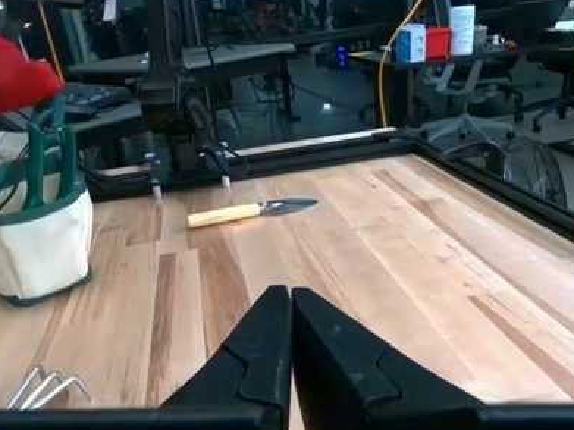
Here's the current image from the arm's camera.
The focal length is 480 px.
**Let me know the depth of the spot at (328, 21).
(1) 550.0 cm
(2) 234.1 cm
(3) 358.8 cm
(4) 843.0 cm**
3

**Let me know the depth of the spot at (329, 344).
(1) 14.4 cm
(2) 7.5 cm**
2

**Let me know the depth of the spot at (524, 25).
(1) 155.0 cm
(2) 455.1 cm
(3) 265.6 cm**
3

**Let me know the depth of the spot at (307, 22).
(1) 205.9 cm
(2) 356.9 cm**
2

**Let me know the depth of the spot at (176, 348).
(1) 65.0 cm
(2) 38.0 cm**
2

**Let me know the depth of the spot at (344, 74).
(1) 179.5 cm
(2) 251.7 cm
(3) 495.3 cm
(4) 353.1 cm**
4

